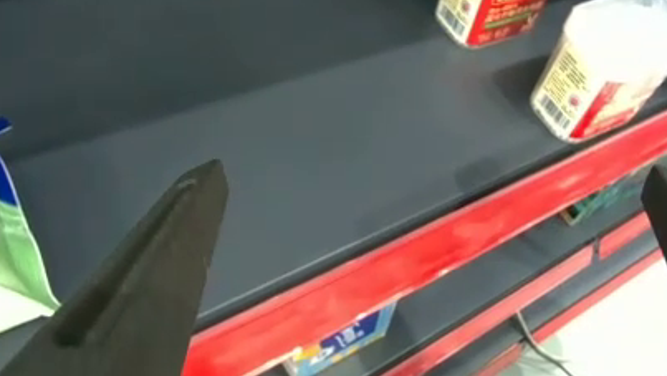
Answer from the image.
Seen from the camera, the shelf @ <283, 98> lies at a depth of 15 inches.
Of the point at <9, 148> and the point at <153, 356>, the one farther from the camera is the point at <9, 148>.
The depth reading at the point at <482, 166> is 14 inches.
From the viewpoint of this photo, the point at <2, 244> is 11 inches away.
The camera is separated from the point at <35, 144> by 14 inches.
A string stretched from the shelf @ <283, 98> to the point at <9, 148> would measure 6 inches.
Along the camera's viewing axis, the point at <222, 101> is 15 inches out.
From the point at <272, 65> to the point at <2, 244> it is 8 inches.
